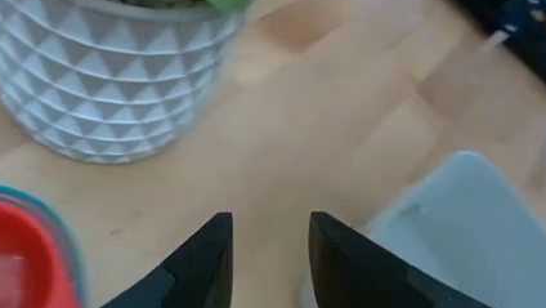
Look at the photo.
### Estimate how far the surface at (x=393, y=210) lies from the surface at (x=486, y=302) in the physical scene.
4.3 in

### How long would a straight line from the surface at (x=331, y=191) to the surface at (x=532, y=276) be?
5.5 in

### I'm checking: the surface at (x=213, y=195) further than 7 in from the camera?
yes

